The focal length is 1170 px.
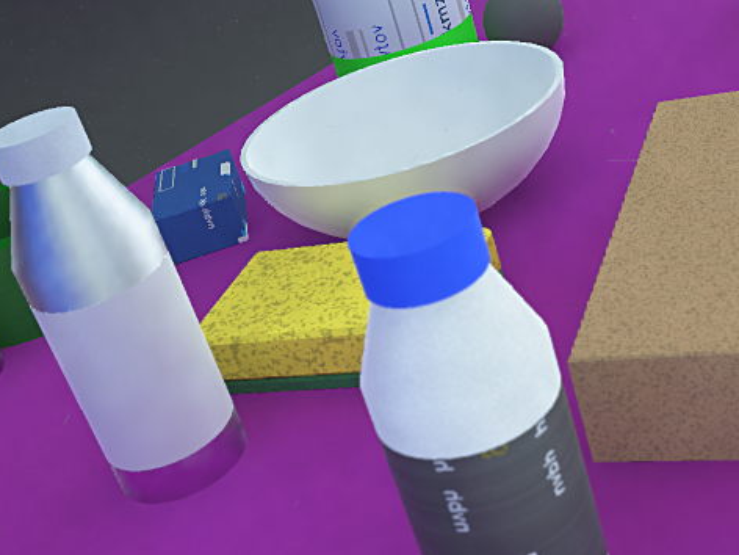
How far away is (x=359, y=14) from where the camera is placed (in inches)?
25.68

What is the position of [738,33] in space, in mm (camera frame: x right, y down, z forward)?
(205, -135, 639)

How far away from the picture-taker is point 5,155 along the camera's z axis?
0.36 m

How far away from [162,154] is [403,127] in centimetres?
45.2

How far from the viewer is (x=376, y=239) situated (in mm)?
260

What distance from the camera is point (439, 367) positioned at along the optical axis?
0.26m

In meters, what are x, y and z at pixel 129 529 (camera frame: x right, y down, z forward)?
(-0.082, 0.086, 0.403)

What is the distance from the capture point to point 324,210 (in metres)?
0.50

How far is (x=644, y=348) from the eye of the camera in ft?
1.09

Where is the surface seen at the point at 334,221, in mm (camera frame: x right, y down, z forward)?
(-15, -24, 502)

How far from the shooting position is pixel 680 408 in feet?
1.10

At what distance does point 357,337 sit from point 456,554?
15.3 centimetres

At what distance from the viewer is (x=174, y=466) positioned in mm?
404

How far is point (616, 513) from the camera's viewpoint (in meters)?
0.34
